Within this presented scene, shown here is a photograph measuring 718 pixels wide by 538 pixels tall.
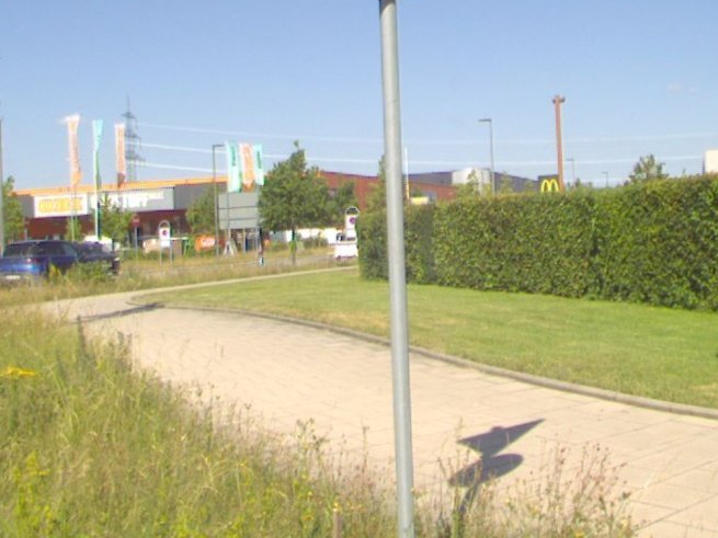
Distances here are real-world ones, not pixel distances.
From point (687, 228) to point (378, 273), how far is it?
1173 cm

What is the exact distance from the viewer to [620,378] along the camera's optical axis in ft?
27.7

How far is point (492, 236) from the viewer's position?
1847cm

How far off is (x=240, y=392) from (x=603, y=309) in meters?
6.45

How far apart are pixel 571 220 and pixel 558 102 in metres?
24.9

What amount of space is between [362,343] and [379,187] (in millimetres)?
44812

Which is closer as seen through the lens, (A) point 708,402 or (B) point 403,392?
(A) point 708,402

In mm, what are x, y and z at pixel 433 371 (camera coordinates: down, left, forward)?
(864, -657, 9465)

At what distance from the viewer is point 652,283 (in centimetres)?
1422

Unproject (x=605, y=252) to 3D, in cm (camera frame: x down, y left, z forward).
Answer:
(-24, -353, 1539)

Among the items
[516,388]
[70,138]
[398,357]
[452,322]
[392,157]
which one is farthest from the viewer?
[70,138]

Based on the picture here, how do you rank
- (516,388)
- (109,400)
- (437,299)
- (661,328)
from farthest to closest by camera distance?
1. (437,299)
2. (661,328)
3. (516,388)
4. (109,400)

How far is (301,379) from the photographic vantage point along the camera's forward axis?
9596 millimetres

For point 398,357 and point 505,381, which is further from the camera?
point 398,357

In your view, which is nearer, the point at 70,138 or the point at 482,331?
the point at 482,331

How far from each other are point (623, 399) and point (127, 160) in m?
71.1

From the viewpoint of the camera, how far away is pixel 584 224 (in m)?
15.8

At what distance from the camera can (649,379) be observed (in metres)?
8.35

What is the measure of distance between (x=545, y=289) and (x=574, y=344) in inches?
250

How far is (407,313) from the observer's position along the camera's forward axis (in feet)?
47.4

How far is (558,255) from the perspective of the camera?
54.5 ft

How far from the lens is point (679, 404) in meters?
7.33

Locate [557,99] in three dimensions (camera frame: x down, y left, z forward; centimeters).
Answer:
(-614, -746, 3998)
